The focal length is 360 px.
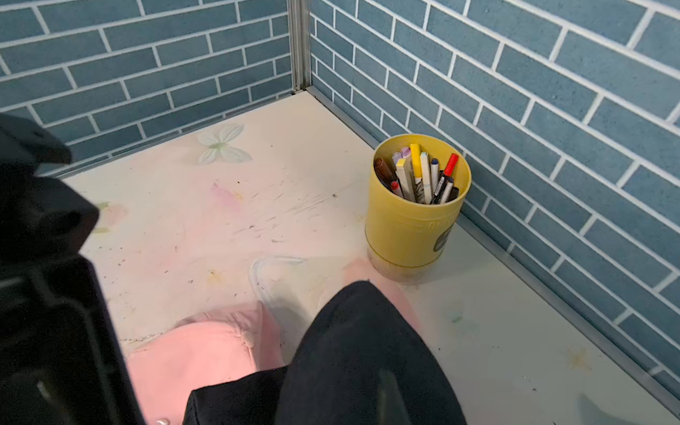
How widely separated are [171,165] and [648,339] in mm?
726

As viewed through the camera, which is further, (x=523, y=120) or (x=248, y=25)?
(x=248, y=25)

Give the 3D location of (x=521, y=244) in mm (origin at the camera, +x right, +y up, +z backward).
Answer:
(274, -43, -525)

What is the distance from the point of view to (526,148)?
44.8 centimetres

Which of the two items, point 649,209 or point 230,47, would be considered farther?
point 230,47

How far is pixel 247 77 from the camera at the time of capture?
75.5 centimetres

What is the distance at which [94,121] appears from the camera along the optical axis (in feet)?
2.09

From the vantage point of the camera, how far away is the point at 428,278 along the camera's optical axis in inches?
19.94

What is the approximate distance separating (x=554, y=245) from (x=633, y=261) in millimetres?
92

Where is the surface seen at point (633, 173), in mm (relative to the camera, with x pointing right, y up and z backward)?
(313, 40, -358)

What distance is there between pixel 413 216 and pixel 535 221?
214 millimetres

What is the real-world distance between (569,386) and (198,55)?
0.75 meters

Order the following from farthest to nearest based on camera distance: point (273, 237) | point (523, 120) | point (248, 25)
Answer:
point (248, 25), point (273, 237), point (523, 120)

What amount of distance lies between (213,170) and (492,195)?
45.6 centimetres

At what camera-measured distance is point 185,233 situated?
54.0 cm

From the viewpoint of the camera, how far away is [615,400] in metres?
0.42

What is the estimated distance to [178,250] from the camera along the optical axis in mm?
523

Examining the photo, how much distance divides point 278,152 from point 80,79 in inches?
12.72

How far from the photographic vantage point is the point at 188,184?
1.966 ft

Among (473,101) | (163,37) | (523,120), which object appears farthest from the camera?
(163,37)

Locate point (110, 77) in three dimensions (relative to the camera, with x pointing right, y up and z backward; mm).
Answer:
(-378, 211, -609)

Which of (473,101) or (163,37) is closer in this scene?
(473,101)

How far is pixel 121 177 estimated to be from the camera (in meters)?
0.60
